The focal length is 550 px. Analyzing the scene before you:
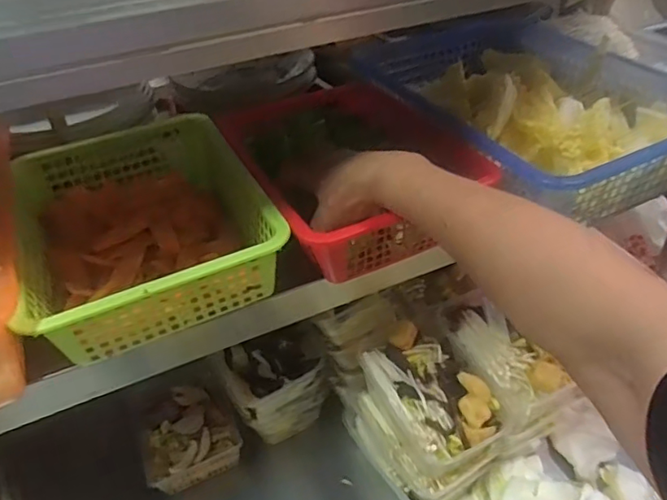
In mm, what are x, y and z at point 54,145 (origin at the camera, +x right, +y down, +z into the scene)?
(-294, -111, 599)

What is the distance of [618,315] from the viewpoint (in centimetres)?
27.7

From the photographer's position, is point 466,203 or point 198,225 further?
point 198,225

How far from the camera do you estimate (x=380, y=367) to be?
0.609 metres

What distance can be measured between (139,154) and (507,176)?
0.391 meters

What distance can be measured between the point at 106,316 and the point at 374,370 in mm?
300

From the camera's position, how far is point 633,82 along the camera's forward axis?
1.977 ft

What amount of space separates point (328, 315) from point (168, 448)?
268 mm

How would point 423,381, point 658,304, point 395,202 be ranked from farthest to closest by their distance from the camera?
1. point 423,381
2. point 395,202
3. point 658,304

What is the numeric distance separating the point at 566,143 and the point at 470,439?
0.304m

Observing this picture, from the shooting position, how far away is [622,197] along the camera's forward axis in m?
0.499

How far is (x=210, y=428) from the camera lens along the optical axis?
0.708 metres

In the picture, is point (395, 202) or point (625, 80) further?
point (625, 80)

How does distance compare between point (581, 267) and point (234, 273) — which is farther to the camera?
point (234, 273)

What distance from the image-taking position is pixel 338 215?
0.451 meters

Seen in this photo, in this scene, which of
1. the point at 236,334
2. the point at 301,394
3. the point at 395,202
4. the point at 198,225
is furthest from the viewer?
the point at 236,334

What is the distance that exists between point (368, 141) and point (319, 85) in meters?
0.222

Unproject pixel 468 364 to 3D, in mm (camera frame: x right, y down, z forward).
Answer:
(153, 130, 609)

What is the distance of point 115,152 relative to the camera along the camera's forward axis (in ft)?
1.960

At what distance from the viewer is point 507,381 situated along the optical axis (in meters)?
0.587

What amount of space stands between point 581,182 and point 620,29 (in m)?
0.432

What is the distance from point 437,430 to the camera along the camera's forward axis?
1.814 ft

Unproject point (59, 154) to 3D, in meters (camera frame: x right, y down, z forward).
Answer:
(-0.280, -0.098, 0.581)
